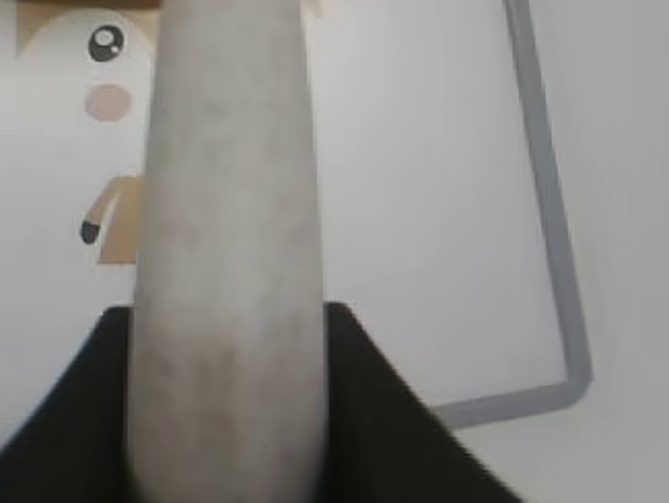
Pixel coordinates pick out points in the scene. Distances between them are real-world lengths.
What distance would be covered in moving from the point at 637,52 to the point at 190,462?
0.867 ft

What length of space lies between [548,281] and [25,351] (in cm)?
15.2

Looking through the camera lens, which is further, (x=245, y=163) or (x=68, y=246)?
(x=68, y=246)

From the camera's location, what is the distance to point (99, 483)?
0.269 ft

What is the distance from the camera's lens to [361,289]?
0.965 ft

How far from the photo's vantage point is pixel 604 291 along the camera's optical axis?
315 mm

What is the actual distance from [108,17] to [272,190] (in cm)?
20.1

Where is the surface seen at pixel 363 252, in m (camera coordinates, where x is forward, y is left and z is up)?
(0.294, -0.008, 0.000)

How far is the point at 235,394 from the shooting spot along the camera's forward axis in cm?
8.8

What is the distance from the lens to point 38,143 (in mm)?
273

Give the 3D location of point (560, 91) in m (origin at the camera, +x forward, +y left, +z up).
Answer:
(0.311, -0.068, 0.048)

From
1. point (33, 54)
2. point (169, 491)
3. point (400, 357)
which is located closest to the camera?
point (169, 491)

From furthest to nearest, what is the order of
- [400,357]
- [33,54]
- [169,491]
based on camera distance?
[400,357], [33,54], [169,491]

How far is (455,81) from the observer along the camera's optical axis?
300 millimetres

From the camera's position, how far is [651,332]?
319 mm

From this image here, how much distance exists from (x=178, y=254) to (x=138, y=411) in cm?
1.4

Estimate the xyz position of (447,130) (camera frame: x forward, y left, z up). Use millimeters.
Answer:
(299, -33, 36)

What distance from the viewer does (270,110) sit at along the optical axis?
98mm

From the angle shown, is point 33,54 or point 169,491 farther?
point 33,54

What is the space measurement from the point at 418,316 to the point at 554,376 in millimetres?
44

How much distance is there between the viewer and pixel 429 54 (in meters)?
0.298

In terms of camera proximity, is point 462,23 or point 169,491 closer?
point 169,491
